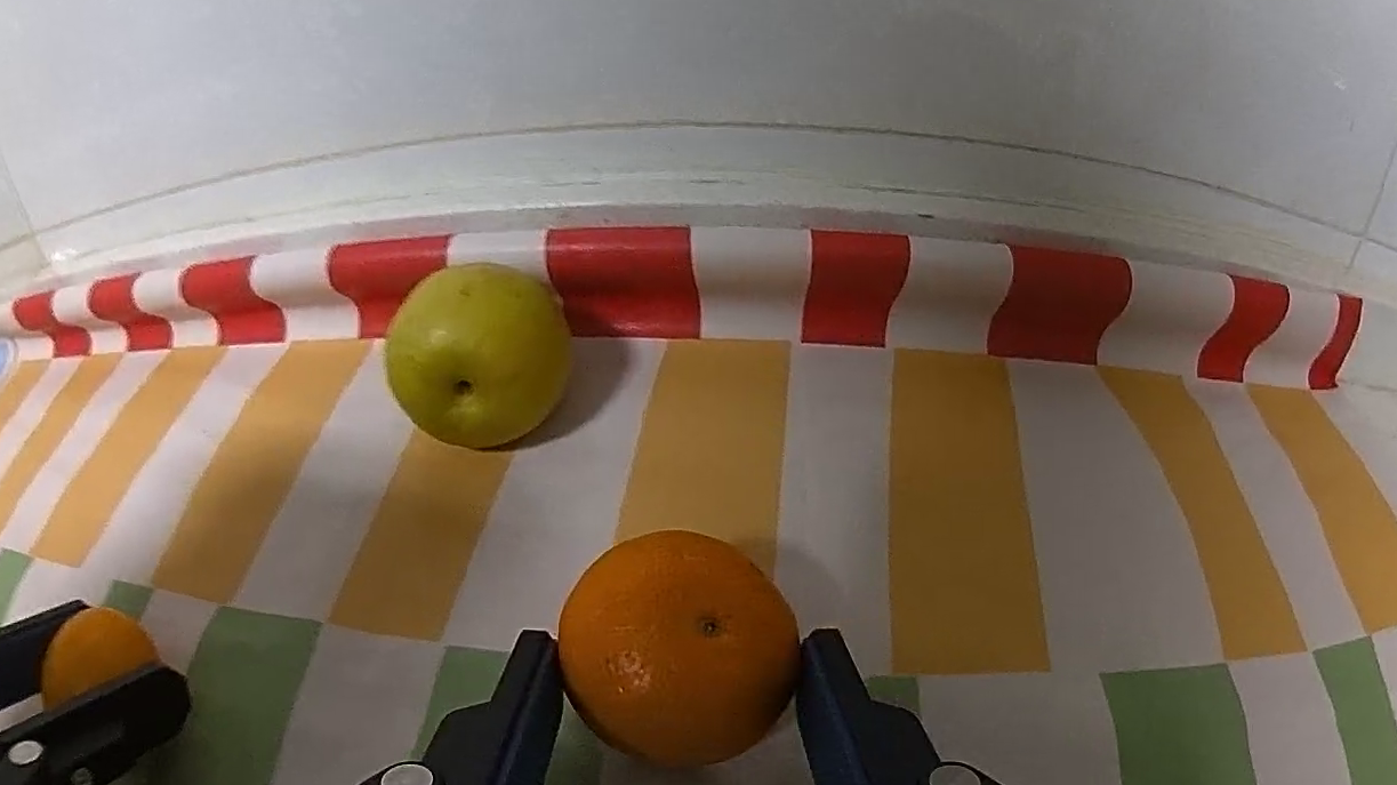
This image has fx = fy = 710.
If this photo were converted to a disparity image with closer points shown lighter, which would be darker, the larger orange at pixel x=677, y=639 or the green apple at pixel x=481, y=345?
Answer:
the green apple
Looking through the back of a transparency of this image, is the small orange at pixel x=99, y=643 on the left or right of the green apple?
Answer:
right
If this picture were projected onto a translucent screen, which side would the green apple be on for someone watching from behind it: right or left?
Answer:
right
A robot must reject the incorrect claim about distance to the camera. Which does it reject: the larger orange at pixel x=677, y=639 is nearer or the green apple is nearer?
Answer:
the green apple is nearer
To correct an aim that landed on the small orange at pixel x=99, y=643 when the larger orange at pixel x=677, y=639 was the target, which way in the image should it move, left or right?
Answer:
right
